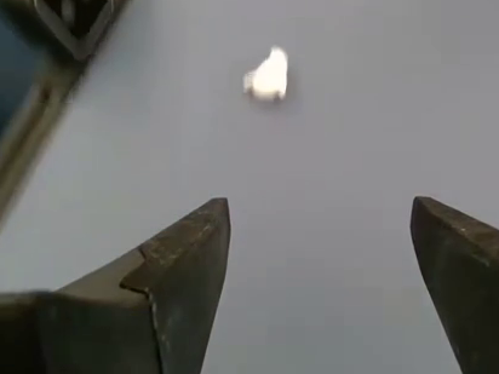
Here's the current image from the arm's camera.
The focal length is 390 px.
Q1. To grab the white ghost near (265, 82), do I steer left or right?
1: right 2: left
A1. 2

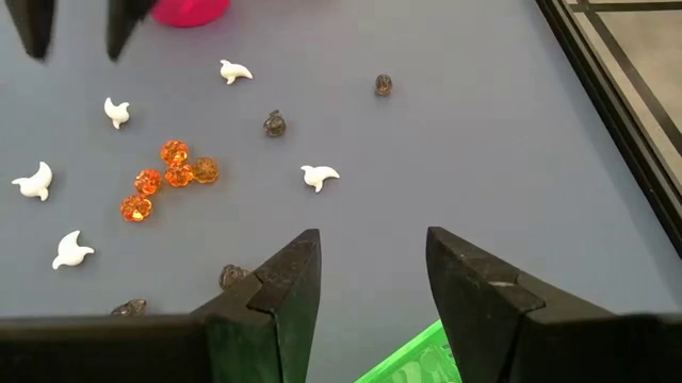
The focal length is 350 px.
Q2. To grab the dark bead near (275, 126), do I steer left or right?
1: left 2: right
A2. 1

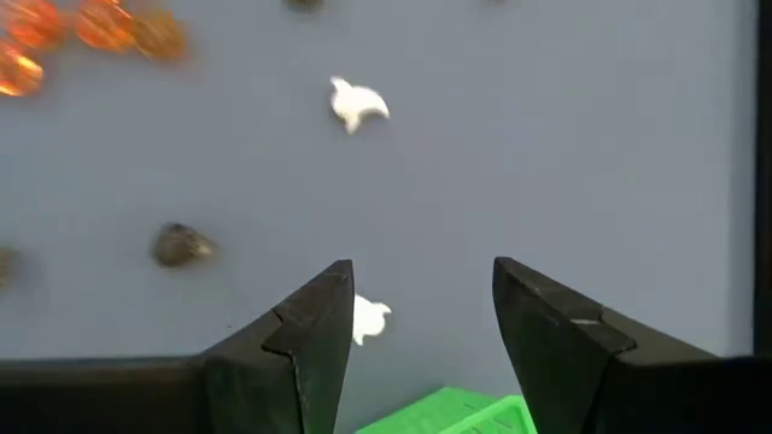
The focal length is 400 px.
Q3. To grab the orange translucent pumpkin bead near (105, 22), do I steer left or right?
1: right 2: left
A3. 2

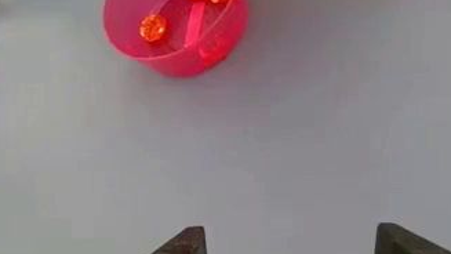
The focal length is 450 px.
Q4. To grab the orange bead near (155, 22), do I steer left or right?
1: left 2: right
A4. 1

